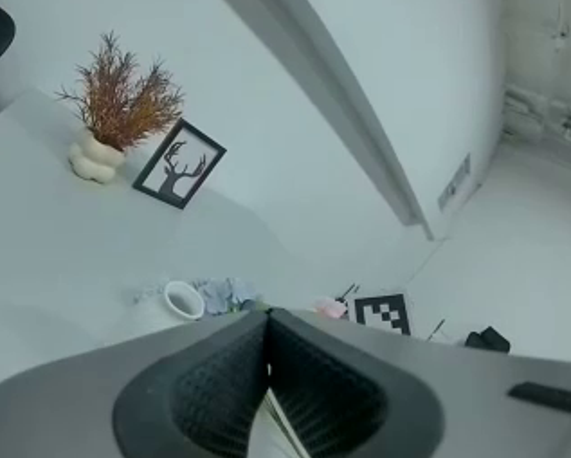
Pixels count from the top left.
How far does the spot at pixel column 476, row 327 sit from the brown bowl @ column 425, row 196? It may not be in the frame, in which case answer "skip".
skip
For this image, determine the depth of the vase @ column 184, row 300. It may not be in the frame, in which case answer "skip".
215 millimeters
